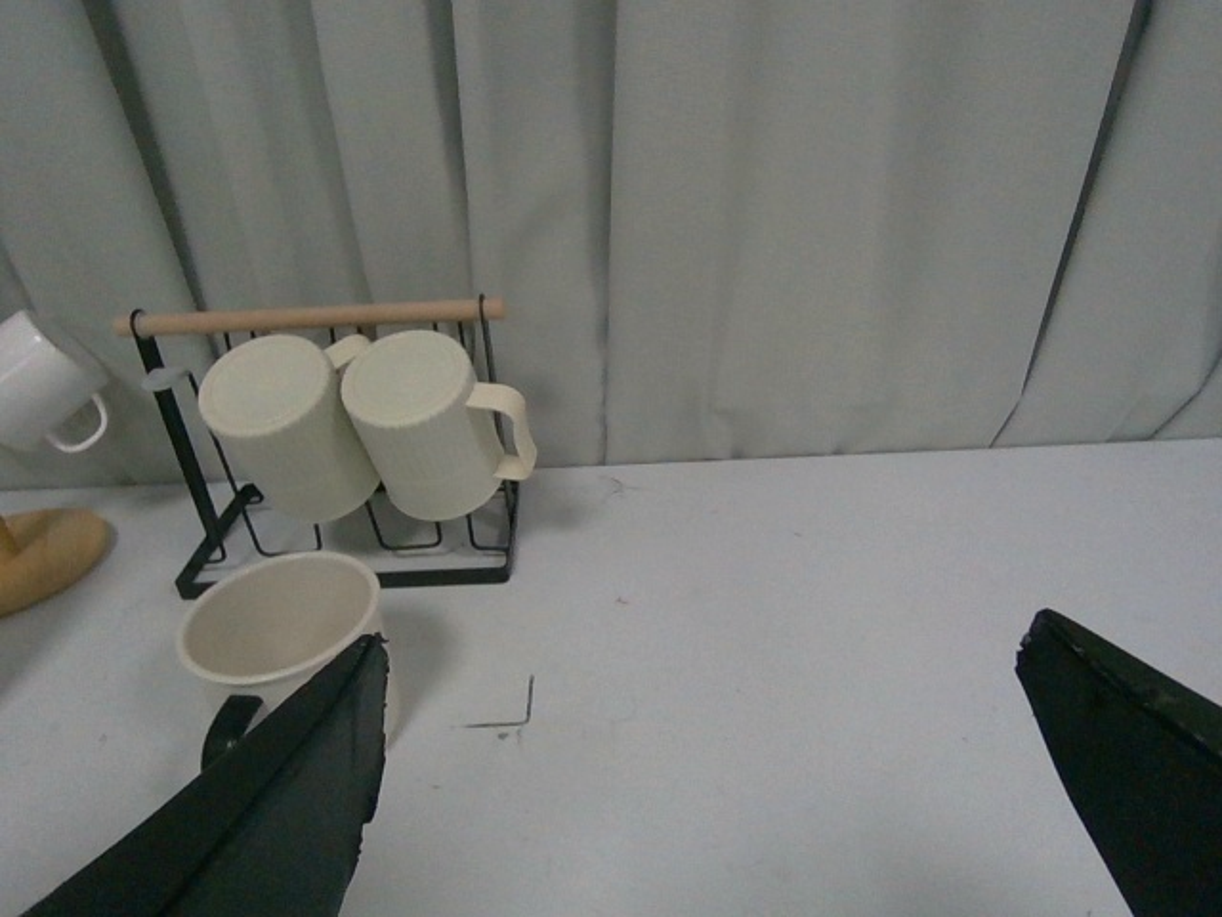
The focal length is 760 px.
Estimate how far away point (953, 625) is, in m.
0.467
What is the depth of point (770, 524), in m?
0.564
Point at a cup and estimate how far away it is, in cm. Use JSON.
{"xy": [417, 405], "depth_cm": 41.6}
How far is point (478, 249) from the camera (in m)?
0.503
